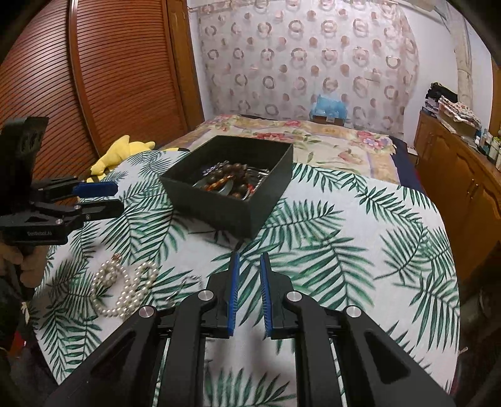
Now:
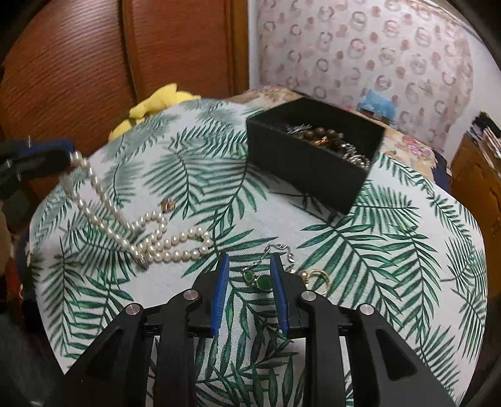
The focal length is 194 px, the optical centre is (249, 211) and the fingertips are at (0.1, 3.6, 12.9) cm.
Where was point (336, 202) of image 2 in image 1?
[240, 231]
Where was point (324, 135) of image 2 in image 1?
[231, 170]
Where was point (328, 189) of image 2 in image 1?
[229, 222]
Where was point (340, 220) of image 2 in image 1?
[247, 245]
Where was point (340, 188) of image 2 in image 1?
[236, 220]
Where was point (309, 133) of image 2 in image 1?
[219, 172]
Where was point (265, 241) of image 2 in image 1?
[183, 275]
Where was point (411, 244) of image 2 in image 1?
[330, 250]
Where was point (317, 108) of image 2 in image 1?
[229, 144]
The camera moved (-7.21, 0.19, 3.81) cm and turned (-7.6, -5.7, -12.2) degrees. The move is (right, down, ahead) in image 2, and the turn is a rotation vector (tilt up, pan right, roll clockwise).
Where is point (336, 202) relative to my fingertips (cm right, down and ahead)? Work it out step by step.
Same point in image 1: (240, 231)
Lens distortion: too large to triangulate
Depth ≈ 16.7 cm
Right of the camera ≈ 8.1 cm
Down from the camera ≈ -0.8 cm
Offset = (right, down, depth) - fingertips = (8.1, -0.8, 16.7) - (0.1, 3.6, 12.9) = (8.0, -4.4, 3.8) cm
Would closing now pinch that exact spot? no
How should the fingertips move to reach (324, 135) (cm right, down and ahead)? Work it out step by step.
Same point in image 1: (231, 170)
Lens distortion: too large to triangulate
Depth ≈ 20.0 cm
Right of the camera ≈ 8.8 cm
Down from the camera ≈ -8.8 cm
Offset = (right, down, depth) - fingertips = (8.8, -8.8, 20.0) - (0.1, 3.6, 12.9) = (8.7, -12.4, 7.1) cm
Would closing now pinch that exact spot? no
